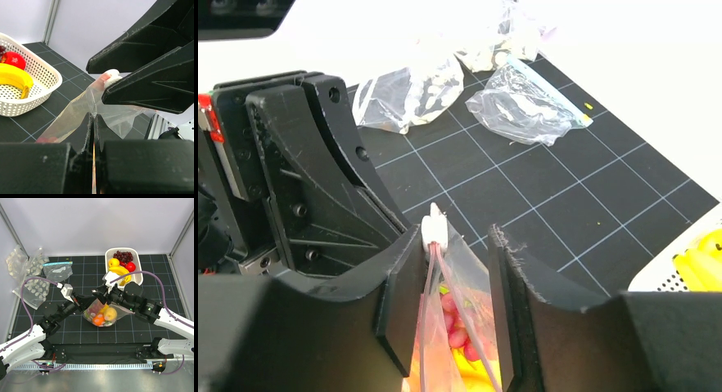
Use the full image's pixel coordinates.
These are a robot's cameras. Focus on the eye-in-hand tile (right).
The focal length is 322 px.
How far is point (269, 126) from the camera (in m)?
0.131
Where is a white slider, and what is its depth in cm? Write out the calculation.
Position in the image: (435, 231)
Opposite edges: (421, 228), (446, 226)
Span in the image = sqrt((446 - 421)**2 + (228 - 226)**2) = 25 px
Real span ~ 1.2 cm
Distance from the camera = focal length * real span / span in the image = 322 * 1.2 / 25 = 15.5 cm
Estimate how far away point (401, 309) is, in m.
0.094
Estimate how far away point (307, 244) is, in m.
0.175
